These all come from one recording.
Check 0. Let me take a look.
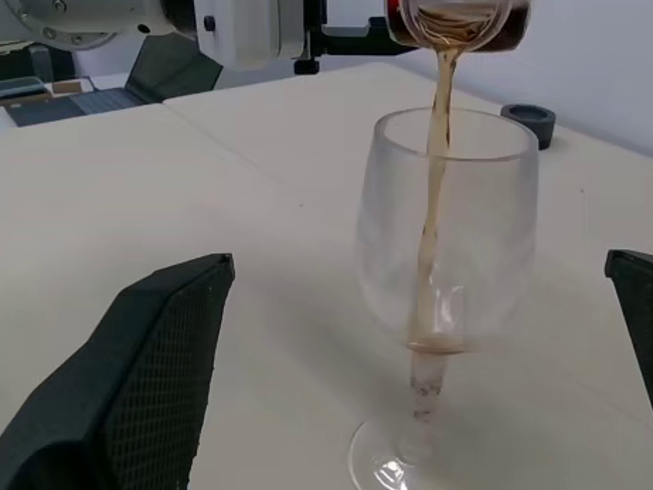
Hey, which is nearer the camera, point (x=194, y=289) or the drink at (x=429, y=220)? point (x=194, y=289)
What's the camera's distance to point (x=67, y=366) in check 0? ~67 mm
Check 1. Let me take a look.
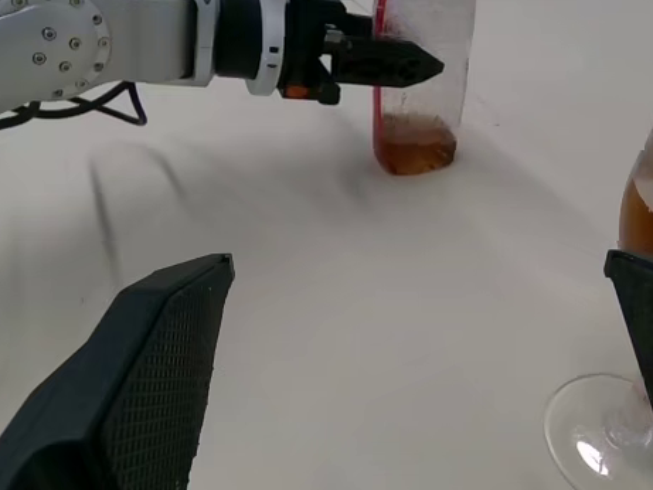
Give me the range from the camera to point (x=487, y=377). ~258 mm
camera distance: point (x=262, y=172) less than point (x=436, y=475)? nope
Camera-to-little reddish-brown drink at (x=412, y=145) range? ~375 mm
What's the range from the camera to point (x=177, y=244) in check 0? ~440 mm
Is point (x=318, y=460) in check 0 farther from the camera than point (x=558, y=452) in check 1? yep
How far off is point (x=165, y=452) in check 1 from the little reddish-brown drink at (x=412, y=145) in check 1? ~326 mm
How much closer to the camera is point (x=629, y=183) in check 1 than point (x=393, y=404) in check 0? 136 mm
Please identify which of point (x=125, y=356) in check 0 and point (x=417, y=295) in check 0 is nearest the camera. point (x=125, y=356) in check 0
